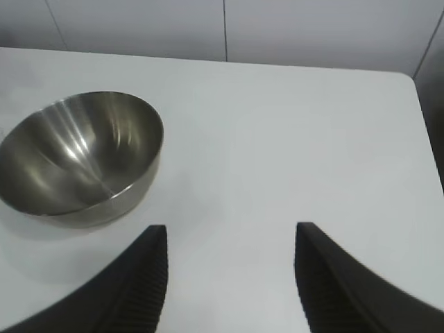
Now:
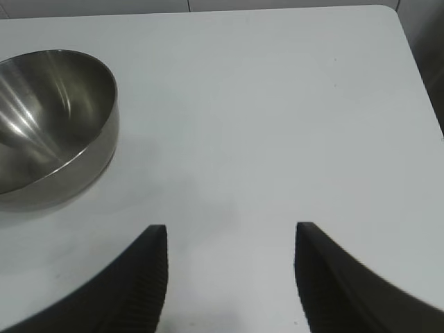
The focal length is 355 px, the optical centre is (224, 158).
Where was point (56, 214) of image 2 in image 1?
[96, 233]
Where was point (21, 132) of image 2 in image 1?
[74, 156]
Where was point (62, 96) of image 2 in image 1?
[114, 128]
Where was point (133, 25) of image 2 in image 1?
[179, 69]
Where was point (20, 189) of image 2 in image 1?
[76, 211]
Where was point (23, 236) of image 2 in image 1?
[65, 249]
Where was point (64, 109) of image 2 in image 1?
[114, 140]
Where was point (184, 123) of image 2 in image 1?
[215, 167]
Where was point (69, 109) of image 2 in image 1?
[119, 140]
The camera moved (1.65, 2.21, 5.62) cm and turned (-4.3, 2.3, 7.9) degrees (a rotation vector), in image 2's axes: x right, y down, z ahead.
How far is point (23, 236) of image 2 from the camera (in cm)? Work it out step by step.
In image 1: (65, 249)
Lens distortion: small
Corrected for the turn = (65, 249) rotated by (4.3, -2.3, -7.9) degrees = (63, 244)
Parallax in x = 63 - 23 = 40 px
Pixels from centre = 63 - 224 = -161 px
Depth = (focal length × move right - pixels from centre × move ahead) / parallax = (355 × 1.65 - (-161) × 5.62) / 40 = (585.75 - (-904.82)) / 40 = 1490.57 / 40 = 37.3 cm
